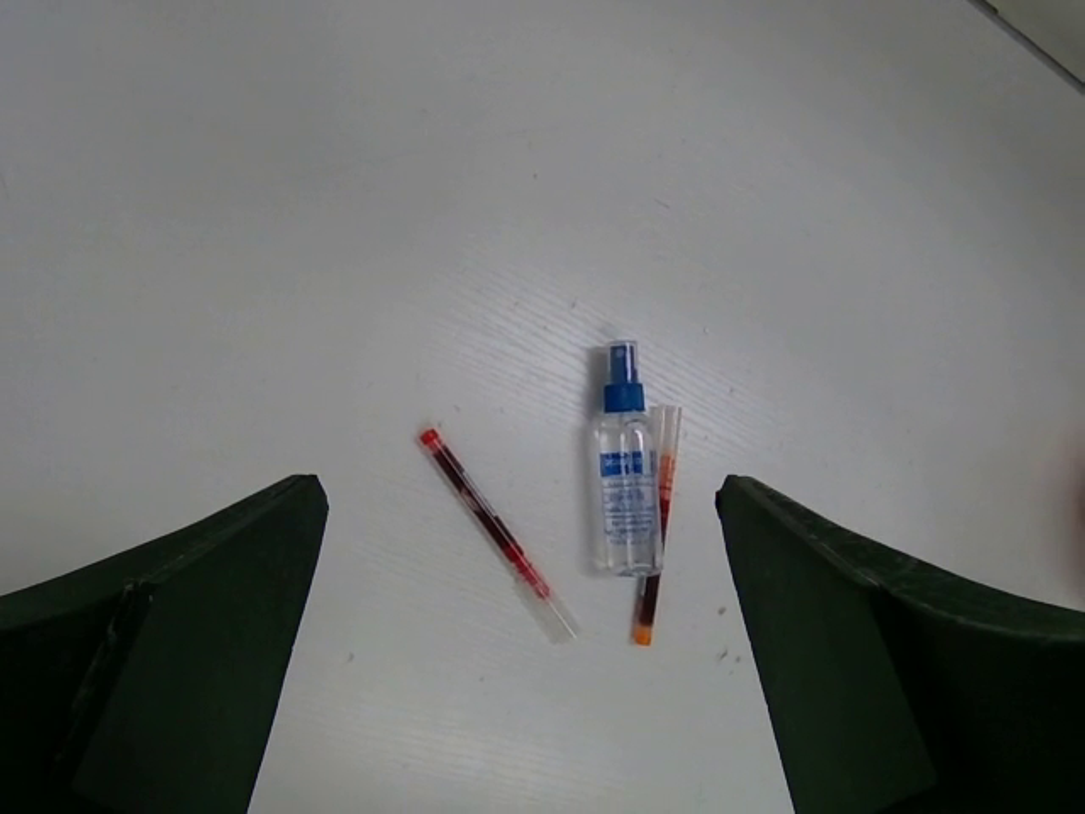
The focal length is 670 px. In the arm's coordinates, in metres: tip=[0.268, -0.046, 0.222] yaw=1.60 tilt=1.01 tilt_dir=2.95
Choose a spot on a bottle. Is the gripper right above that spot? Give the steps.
Bottle: at (624, 492)
Where the gripper would land: (408, 479)
Gap right in the image ~ 0.115 m
Gap up in the image ~ -0.008 m
Image right, in the arm's axes = (cos(yaw), sin(yaw)) = (cos(1.60), sin(1.60)) = (-0.029, 1.000)
Image up, in the arm's axes = (-sin(yaw), cos(yaw)) = (-1.000, -0.029)
Move = gap right * image right + gap up * image up = 0.115 * (-0.029, 1.000) + (-0.008) * (-1.000, -0.029) = (0.005, 0.115) m
Goal = tip + move = (0.268, -0.046) + (0.005, 0.115) = (0.273, 0.069) m
Distance to move = sqrt(0.005**2 + 0.115**2) = 0.115 m
Lined up (within 0.02 m)? 0.115 >= 0.02, so no
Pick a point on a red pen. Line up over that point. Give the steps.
Red pen: at (497, 531)
Where the gripper would land: (408, 479)
Gap right in the image ~ 0.048 m
Gap up in the image ~ -0.028 m
Image right, in the arm's axes = (cos(yaw), sin(yaw)) = (cos(1.60), sin(1.60)) = (-0.029, 1.000)
Image up, in the arm's axes = (-sin(yaw), cos(yaw)) = (-1.000, -0.029)
Move = gap right * image right + gap up * image up = 0.048 * (-0.029, 1.000) + (-0.028) * (-1.000, -0.029) = (0.027, 0.049) m
Goal = tip + move = (0.268, -0.046) + (0.027, 0.049) = (0.295, 0.003) m
Distance to move = sqrt(0.027**2 + 0.049**2) = 0.056 m
Already lined up (within 0.02 m)? 0.056 >= 0.02, so no
